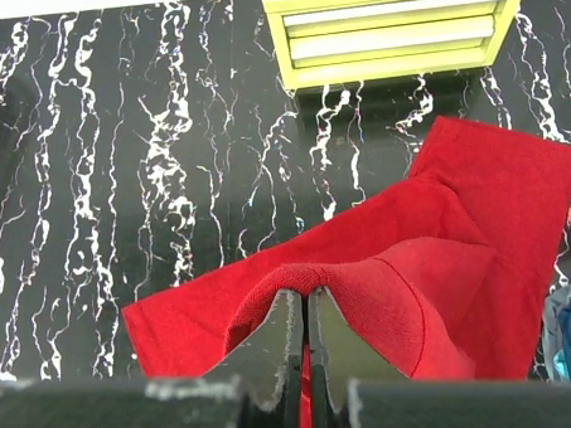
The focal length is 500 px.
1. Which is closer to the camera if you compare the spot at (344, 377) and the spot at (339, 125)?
the spot at (344, 377)
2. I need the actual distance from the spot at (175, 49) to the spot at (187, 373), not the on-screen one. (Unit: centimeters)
44.3 cm
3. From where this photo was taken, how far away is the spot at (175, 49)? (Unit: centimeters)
71.3 cm
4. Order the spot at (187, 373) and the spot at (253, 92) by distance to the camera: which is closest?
the spot at (187, 373)
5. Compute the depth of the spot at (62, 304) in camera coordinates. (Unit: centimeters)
62.0 cm
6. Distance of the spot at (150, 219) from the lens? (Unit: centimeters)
63.9 cm
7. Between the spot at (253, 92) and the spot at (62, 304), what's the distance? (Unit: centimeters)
36.6 cm
